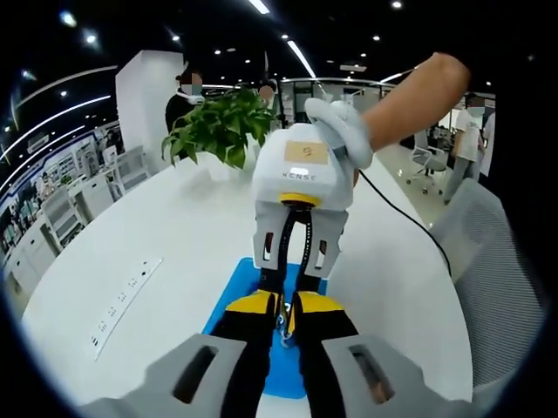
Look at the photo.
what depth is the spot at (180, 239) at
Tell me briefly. Close to 0.38 m.
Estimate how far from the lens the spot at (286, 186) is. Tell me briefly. Around 0.10 m.
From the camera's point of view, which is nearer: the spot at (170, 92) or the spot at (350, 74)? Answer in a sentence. The spot at (170, 92) is in front.
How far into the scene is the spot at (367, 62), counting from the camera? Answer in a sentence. It's 3.46 m away.
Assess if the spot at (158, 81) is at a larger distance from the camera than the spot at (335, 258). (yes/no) Yes.
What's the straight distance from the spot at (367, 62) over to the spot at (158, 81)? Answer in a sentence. I get 5.09 m.
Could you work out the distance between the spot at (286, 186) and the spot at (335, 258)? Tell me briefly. About 0.09 m.
